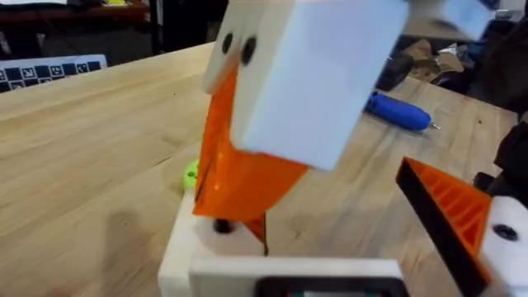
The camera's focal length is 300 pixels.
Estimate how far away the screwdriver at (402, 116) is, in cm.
58.7
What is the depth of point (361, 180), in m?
0.453
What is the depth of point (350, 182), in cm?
44.6
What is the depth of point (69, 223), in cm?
31.9
